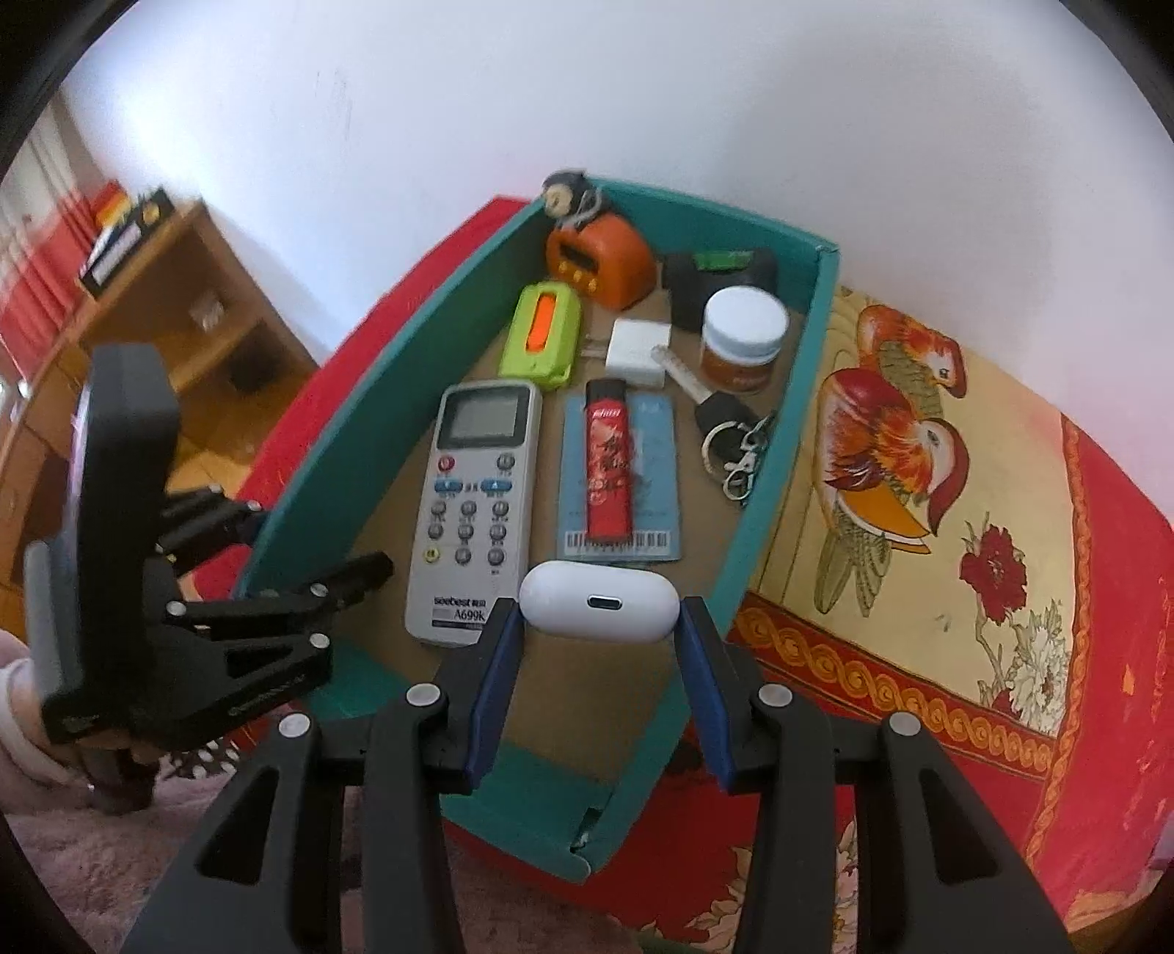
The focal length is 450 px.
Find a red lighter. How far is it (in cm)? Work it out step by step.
Position in the image: (607, 459)
Endpoints: (585, 462), (632, 462)
Size in pixels = 632 − 585 = 47 px
Physical size ≈ 2.0 cm
Distance from the camera = focal length × physical size / size in pixels = 450 × 2.0 / 47 = 19.1 cm
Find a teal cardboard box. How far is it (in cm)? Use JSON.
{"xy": [778, 470], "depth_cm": 14.3}
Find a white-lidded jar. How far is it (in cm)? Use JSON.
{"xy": [743, 338], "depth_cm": 17.9}
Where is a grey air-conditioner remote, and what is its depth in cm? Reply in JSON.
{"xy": [478, 500], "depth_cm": 18.0}
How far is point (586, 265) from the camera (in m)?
0.23
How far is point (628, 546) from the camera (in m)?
0.18
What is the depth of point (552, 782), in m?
0.14
